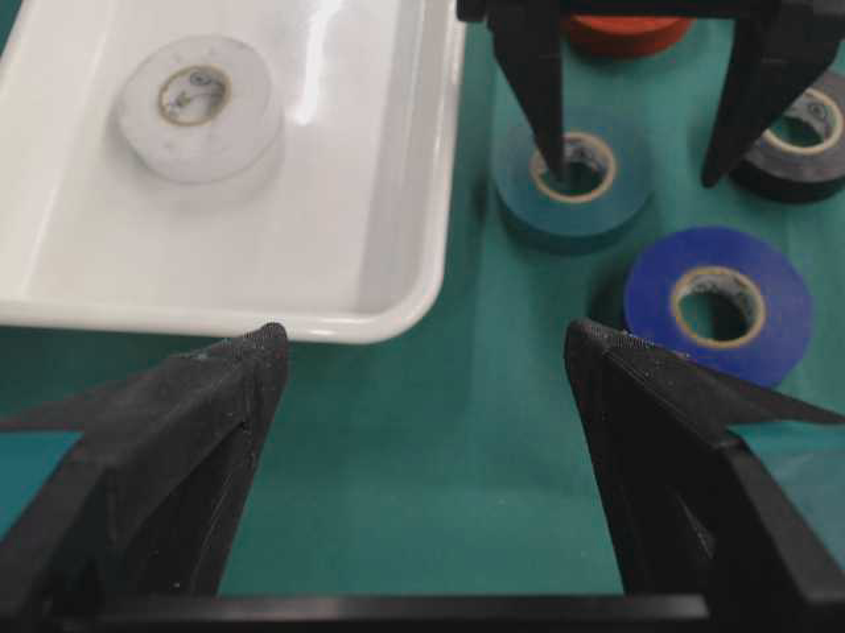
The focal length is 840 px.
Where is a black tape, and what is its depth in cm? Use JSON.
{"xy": [782, 174], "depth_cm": 36.1}
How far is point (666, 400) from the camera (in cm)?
11.5
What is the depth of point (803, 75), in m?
0.264
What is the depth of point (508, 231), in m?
0.382
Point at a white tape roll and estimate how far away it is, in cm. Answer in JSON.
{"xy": [201, 104], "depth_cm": 41.0}
